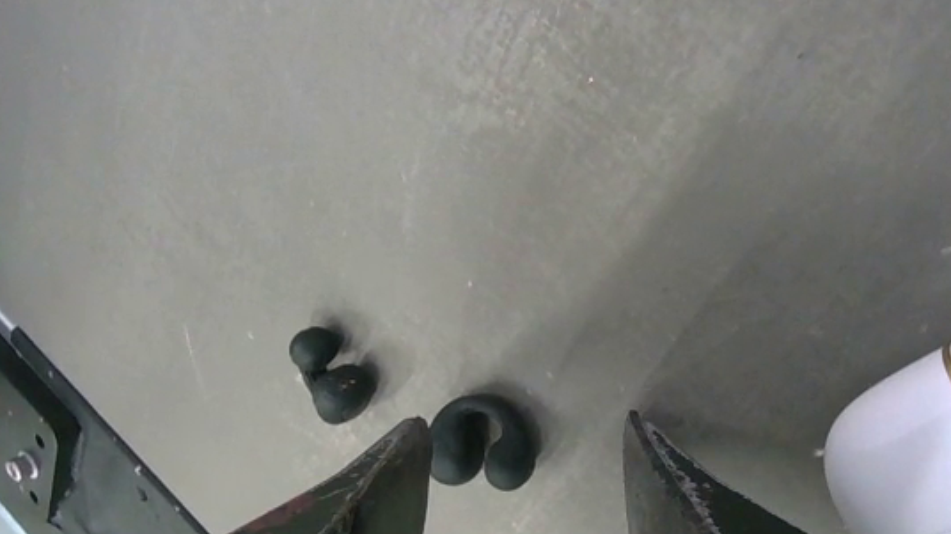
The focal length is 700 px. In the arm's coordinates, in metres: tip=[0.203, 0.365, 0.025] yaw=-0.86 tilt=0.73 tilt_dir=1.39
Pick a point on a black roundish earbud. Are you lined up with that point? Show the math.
Black roundish earbud: pixel (463, 423)
Where the gripper would land if lowered vertically: (555, 411)
Gap right in the image ≈ -0.021 m
Gap up in the image ≈ -0.006 m
Image right, in the arm's axes = (cos(yaw), sin(yaw)) = (cos(-0.86), sin(-0.86)) = (0.652, -0.758)
Image up, in the arm's axes = (-sin(yaw), cos(yaw)) = (0.758, 0.652)
Move = gap right × image right + gap up × image up = -0.021 × (0.652, -0.758) + (-0.006) × (0.758, 0.652) = (-0.018, 0.012) m
Target = tip + move = (0.203, 0.365) + (-0.018, 0.012) = (0.185, 0.377) m
Distance to move = √((-0.018)² + 0.012²) = 0.022 m
Lined up (within 0.02 m)? 0.022 ≥ 0.02, so no
